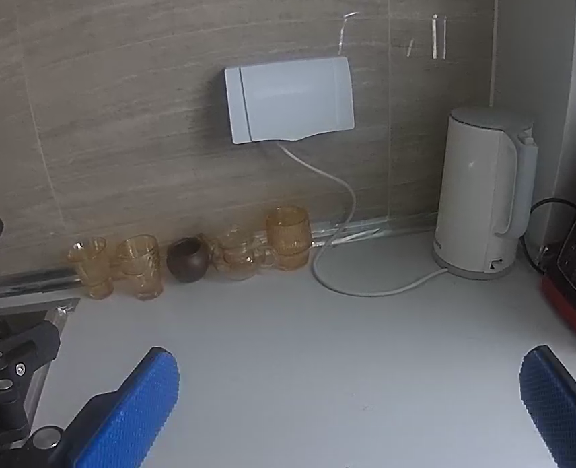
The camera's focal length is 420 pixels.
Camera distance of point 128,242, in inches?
25.6 inches
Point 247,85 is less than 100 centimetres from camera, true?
yes
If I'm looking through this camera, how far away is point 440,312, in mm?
564 millimetres
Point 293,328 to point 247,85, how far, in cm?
35.1 centimetres
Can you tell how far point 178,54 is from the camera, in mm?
570 millimetres
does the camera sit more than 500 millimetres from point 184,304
yes
